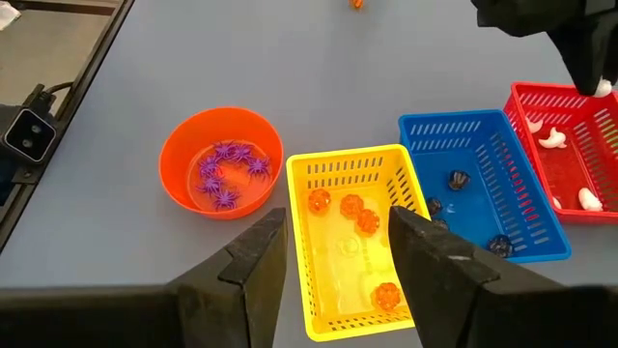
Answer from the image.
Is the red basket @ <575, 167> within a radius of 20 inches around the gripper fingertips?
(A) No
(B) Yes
B
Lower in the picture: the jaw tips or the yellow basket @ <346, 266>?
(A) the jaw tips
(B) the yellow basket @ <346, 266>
B
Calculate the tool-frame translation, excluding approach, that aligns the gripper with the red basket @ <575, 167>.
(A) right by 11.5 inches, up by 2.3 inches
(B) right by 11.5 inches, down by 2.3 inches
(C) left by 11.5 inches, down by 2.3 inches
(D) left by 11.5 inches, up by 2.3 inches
B
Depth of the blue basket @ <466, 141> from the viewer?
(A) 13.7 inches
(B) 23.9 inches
A
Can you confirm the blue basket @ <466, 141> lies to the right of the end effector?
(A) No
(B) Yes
B
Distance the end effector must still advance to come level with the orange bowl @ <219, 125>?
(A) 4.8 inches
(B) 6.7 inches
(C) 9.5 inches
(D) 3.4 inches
C
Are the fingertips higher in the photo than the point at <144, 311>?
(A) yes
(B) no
A
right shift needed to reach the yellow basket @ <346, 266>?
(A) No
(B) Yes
B
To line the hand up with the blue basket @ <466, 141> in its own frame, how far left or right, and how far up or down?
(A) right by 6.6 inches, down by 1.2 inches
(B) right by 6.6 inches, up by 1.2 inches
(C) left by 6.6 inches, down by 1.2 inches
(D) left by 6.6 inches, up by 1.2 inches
A
